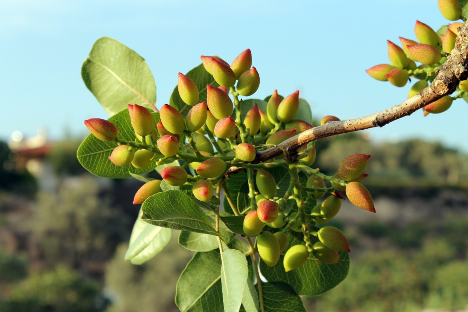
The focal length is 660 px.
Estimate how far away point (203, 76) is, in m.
0.47
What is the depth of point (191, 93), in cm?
41.7
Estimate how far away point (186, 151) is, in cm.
40.8
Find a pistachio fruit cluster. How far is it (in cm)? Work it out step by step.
Position in the image: (239, 149)
Endpoints: (127, 106), (375, 210)
Size in the image = √((375 − 127)² + (210 − 106)²) = 269 px
Actual size ≈ 16.5 cm
Distance from the camera = focal length × actual size / size in the image = 660 × 16.5 / 269 = 40.5 cm
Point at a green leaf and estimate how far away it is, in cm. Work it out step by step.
Position in the image: (308, 273)
Endpoints: (261, 270), (346, 274)
Size in the image = √((346 − 261)² + (274 − 270)²) = 85 px
Actual size ≈ 6.0 cm
Distance from the camera = focal length × actual size / size in the image = 660 × 6.0 / 85 = 46.6 cm
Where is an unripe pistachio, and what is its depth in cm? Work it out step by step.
Position in the image: (268, 248)
Endpoints: (264, 231), (273, 266)
Size in the image = √((273 − 264)² + (266 − 231)²) = 36 px
Actual size ≈ 2.1 cm
Distance from the camera = focal length × actual size / size in the image = 660 × 2.1 / 36 = 38.5 cm
